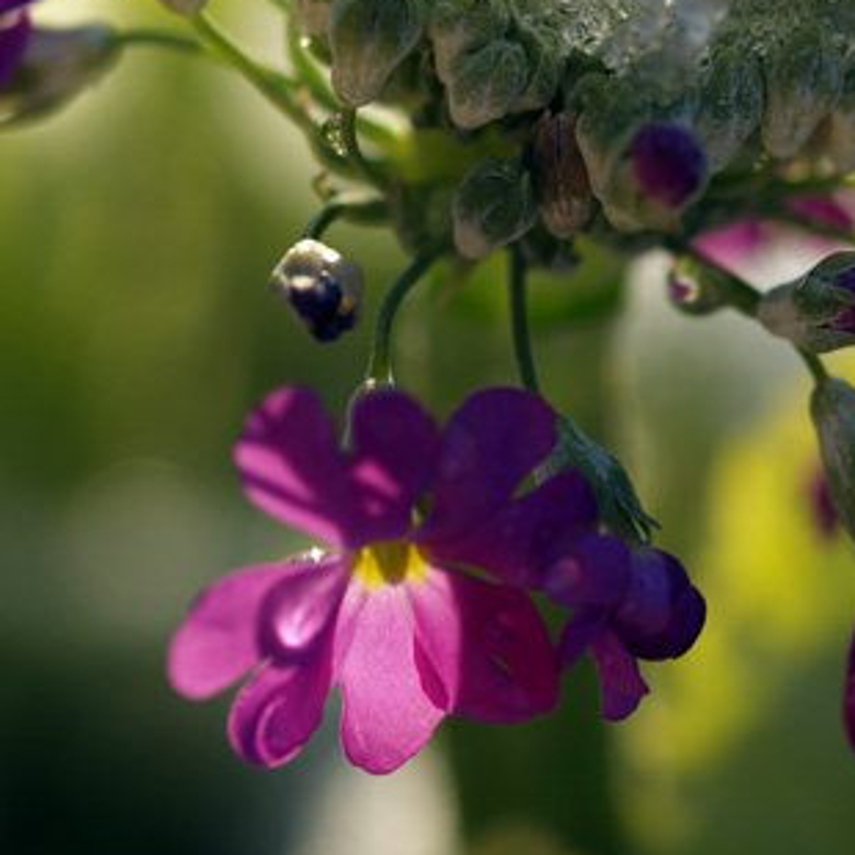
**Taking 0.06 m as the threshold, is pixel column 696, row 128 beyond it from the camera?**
yep

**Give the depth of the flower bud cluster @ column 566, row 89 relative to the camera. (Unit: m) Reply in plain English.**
The flower bud cluster @ column 566, row 89 has a depth from the camera of 0.143 m.

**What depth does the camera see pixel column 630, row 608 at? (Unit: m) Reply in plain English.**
Pixel column 630, row 608 sits 0.134 m from the camera.

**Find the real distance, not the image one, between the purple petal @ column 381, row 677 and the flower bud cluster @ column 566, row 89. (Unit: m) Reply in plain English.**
The purple petal @ column 381, row 677 and the flower bud cluster @ column 566, row 89 are 0.028 m apart.

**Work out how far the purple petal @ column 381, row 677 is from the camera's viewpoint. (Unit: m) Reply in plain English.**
From the lens, the purple petal @ column 381, row 677 is about 0.140 m away.

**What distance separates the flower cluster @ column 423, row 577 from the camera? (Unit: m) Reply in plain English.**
The distance from the camera to the flower cluster @ column 423, row 577 is 0.142 m.

